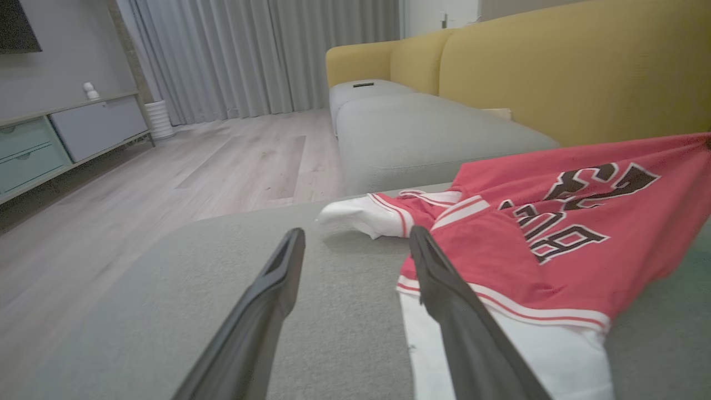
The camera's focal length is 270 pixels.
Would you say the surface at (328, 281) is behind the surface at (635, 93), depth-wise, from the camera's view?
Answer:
no
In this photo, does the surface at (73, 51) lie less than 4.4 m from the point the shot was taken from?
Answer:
yes
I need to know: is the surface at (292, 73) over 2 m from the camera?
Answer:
yes
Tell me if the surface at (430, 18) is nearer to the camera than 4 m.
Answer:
yes
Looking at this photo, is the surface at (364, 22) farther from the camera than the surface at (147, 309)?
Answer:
yes
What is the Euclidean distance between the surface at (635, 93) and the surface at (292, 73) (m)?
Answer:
3.4
